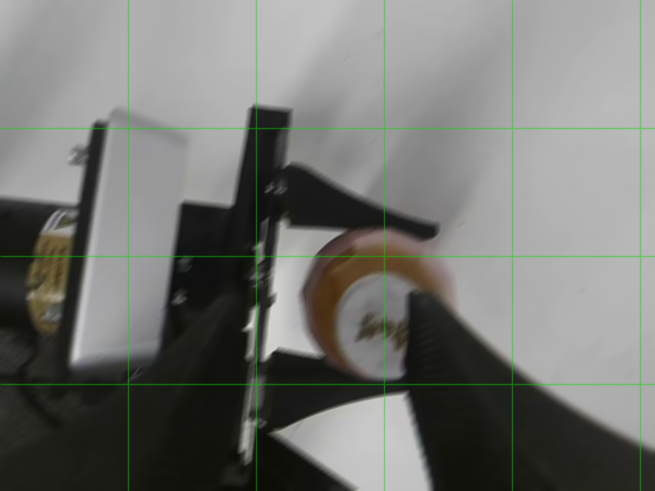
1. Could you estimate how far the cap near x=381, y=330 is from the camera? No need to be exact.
That's 14 cm.
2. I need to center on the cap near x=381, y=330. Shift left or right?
Should be right.
